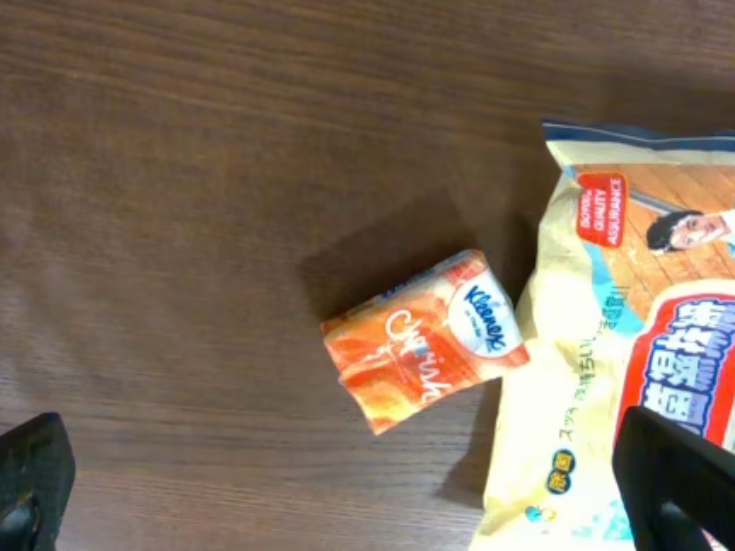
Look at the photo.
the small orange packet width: 5 cm
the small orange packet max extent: 8 cm
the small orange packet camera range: 23 cm
